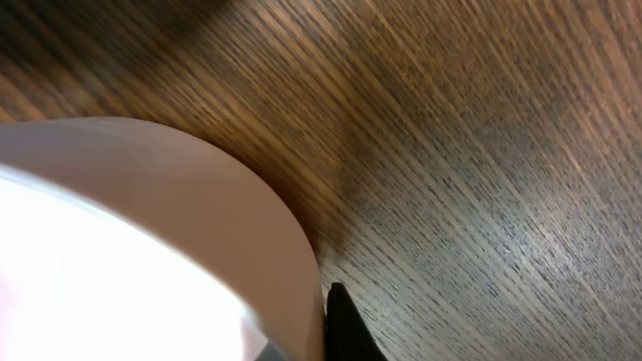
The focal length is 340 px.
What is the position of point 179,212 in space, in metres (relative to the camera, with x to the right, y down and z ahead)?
(-0.026, 0.006, 0.063)

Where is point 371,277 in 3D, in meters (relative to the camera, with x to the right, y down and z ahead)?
(0.016, 0.030, 0.106)

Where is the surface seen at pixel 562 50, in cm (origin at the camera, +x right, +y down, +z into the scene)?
(5.2, -2.8, 7.1)

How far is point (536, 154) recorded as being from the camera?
0.269 feet

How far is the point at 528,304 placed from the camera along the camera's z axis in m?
0.104

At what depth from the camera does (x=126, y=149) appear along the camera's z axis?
7.1cm

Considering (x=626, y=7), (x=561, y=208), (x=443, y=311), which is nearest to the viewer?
(x=626, y=7)

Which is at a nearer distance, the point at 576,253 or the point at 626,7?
the point at 626,7

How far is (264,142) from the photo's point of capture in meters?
0.088

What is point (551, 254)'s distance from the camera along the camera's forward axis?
0.306 ft

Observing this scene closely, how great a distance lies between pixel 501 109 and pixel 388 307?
70 mm

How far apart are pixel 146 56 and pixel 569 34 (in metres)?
0.095

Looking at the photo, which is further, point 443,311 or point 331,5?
point 443,311

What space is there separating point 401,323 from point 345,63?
8.7 cm

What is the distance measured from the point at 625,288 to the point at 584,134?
2.12 inches

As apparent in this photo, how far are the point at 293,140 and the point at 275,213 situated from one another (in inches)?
0.76

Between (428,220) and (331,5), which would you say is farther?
(428,220)

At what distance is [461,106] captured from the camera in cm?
7.8

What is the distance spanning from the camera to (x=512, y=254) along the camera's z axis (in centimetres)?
9.6

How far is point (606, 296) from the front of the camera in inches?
3.90

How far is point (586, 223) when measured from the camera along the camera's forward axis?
0.088 m

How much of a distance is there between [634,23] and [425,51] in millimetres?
41

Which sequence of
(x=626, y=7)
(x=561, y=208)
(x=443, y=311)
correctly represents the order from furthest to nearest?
(x=443, y=311) > (x=561, y=208) > (x=626, y=7)
